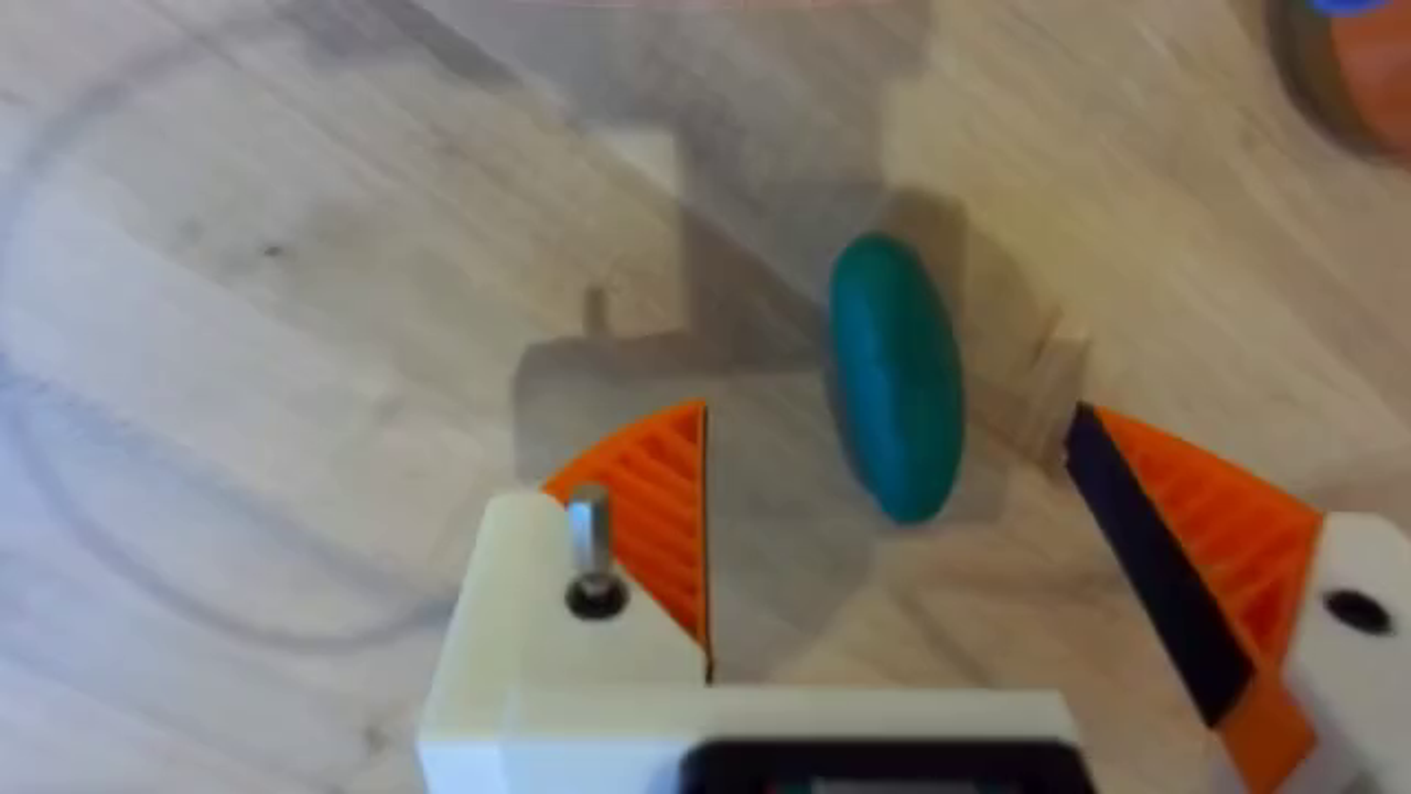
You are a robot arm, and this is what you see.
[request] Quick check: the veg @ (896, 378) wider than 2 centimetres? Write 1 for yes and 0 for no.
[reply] 1
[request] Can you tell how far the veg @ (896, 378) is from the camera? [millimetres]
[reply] 225 millimetres
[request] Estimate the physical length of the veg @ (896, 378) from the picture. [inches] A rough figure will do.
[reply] 3 inches
